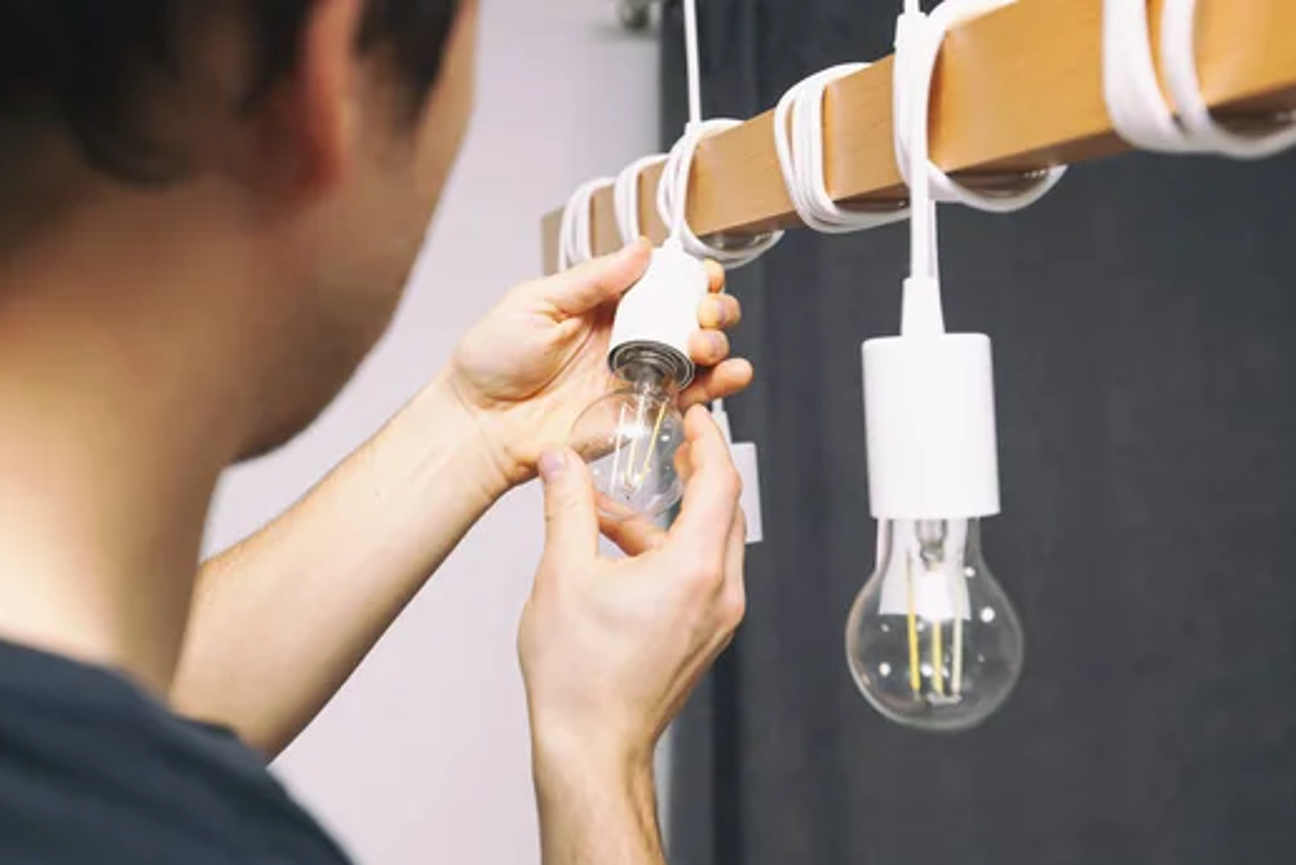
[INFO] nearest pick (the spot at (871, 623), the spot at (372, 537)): The spot at (871, 623).
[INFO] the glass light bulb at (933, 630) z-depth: 692 mm.
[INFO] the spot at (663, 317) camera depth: 800 mm.
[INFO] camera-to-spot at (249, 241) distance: 552 mm.
